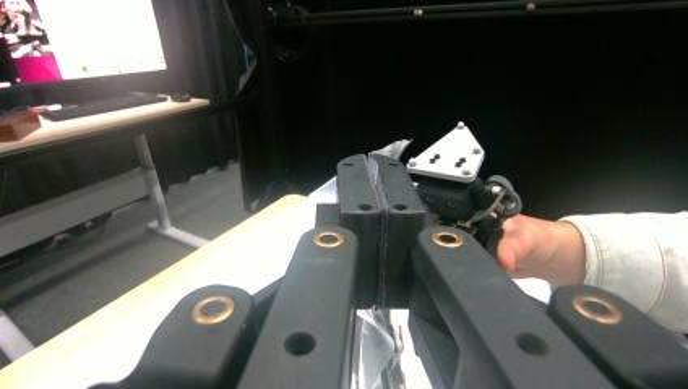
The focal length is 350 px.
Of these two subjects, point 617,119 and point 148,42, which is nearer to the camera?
point 617,119

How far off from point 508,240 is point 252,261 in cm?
41.0

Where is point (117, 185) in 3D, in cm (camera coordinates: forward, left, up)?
(165.1, 106.9, 4.4)

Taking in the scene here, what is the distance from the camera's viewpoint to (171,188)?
247.0cm

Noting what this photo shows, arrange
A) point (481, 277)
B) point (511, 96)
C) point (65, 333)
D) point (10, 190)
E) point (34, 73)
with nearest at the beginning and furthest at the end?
point (481, 277) → point (65, 333) → point (511, 96) → point (34, 73) → point (10, 190)

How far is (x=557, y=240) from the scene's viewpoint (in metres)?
0.31

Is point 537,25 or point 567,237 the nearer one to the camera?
point 567,237

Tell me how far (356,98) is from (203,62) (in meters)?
1.73

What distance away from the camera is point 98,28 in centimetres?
143.1

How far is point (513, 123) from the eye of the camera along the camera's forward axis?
0.94 meters

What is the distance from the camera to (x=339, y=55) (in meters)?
1.15

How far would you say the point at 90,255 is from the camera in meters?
1.75

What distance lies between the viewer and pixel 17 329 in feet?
4.13

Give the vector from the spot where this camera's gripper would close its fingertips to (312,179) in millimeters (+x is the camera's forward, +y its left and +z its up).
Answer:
(1296, 131, 58)

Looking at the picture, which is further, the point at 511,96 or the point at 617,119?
the point at 511,96

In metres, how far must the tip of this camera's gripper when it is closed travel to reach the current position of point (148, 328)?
0.46

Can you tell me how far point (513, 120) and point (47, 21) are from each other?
5.449 feet

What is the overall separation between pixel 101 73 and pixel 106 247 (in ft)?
2.89

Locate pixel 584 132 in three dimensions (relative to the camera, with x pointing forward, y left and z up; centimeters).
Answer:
(85.3, -58.8, 15.3)

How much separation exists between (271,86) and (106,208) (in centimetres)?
101.1

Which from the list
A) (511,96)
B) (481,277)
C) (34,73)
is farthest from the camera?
(34,73)

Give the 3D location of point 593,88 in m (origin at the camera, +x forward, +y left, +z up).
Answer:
(0.815, -0.580, 0.249)

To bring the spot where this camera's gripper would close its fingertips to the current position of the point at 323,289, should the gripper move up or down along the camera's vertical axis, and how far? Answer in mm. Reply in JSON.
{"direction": "down", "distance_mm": 21}

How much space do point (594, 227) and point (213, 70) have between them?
2647 millimetres

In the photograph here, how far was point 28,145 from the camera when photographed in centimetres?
96.9

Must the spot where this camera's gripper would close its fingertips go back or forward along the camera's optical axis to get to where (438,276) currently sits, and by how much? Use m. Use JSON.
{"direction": "back", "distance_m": 0.041}

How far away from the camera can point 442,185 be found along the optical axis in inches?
10.98
